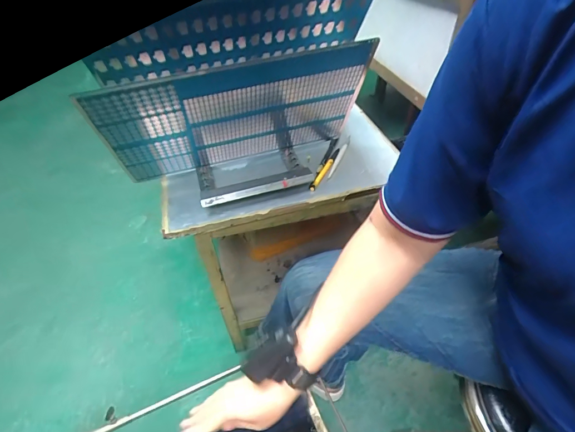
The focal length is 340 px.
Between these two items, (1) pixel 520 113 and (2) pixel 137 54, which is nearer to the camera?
(1) pixel 520 113

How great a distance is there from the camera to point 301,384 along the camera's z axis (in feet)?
1.288

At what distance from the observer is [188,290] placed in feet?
3.517

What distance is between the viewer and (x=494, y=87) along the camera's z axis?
0.765ft

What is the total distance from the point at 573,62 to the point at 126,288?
4.284 ft

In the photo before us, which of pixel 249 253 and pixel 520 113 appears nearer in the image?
pixel 520 113

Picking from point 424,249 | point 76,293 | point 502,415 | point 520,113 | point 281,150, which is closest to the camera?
point 520,113

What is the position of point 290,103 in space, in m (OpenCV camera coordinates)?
(0.004, -0.179, 0.547)

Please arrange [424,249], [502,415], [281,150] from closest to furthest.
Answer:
1. [424,249]
2. [502,415]
3. [281,150]

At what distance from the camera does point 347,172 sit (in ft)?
2.161

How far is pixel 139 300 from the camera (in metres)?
1.121

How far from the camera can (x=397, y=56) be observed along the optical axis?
2.546 ft

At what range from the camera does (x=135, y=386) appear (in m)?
0.881

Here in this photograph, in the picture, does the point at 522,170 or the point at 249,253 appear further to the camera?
the point at 249,253

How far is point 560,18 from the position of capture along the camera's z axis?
190 mm

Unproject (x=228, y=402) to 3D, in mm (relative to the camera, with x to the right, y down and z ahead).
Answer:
(-72, 228, 421)

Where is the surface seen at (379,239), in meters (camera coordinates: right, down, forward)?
(0.097, 0.024, 0.363)

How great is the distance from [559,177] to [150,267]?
3.882ft

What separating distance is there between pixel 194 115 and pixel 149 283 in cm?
81.5

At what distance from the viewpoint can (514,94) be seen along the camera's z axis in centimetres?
22.2

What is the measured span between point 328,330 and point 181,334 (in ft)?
2.381

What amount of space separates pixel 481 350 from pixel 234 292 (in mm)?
603

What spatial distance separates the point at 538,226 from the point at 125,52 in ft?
1.790
